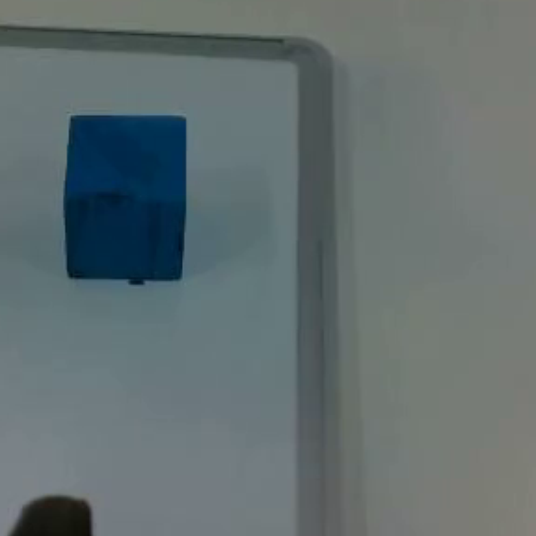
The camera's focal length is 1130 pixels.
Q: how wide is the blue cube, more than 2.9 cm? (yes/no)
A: yes
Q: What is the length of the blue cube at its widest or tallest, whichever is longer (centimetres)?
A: 6.8 cm
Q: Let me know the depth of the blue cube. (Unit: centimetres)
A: 45.7 cm
